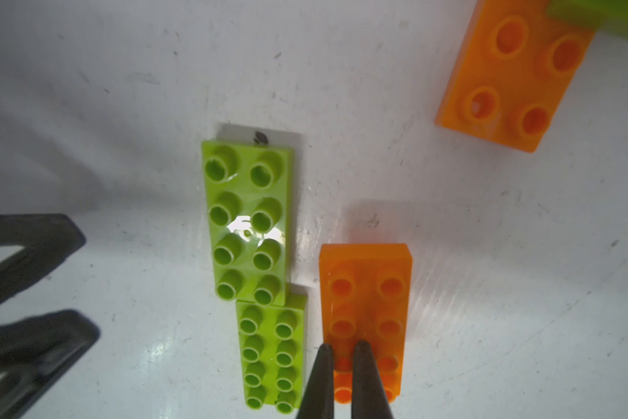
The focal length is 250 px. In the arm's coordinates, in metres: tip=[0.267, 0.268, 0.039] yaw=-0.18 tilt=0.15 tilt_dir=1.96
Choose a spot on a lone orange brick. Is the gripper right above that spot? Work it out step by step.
Lone orange brick: at (367, 298)
Going straight down, the gripper lands at: (331, 350)
Gap right in the image: about 0.012 m
Gap up in the image: about 0.024 m
Image right, in the arm's axes = (cos(yaw), sin(yaw)) = (cos(-0.18), sin(-0.18)) = (0.984, -0.179)
Image up, in the arm's axes = (-sin(yaw), cos(yaw)) = (0.179, 0.984)
Move = gap right * image right + gap up * image up = 0.012 * (0.984, -0.179) + 0.024 * (0.179, 0.984) = (0.016, 0.021) m
New position = tip + move = (0.267, 0.268) + (0.016, 0.021) = (0.283, 0.289) m
Length of the move = sqrt(0.016^2 + 0.021^2) = 0.026 m
Lined up (within 0.02 m)? 0.026 >= 0.02, so no
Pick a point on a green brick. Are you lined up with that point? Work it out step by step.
Green brick: at (272, 349)
Going straight down, the gripper lands at: (331, 350)
Gap right in the image: about -0.027 m
Gap up in the image: about -0.018 m
Image right, in the arm's axes = (cos(yaw), sin(yaw)) = (cos(-0.18), sin(-0.18)) = (0.984, -0.179)
Image up, in the arm's axes = (-sin(yaw), cos(yaw)) = (0.179, 0.984)
Move = gap right * image right + gap up * image up = -0.027 * (0.984, -0.179) + (-0.018) * (0.179, 0.984) = (-0.030, -0.013) m
New position = tip + move = (0.267, 0.268) + (-0.030, -0.013) = (0.237, 0.255) m
Length of the move = sqrt((-0.030)^2 + (-0.013)^2) = 0.033 m
Lined up (within 0.02 m)? 0.033 >= 0.02, so no
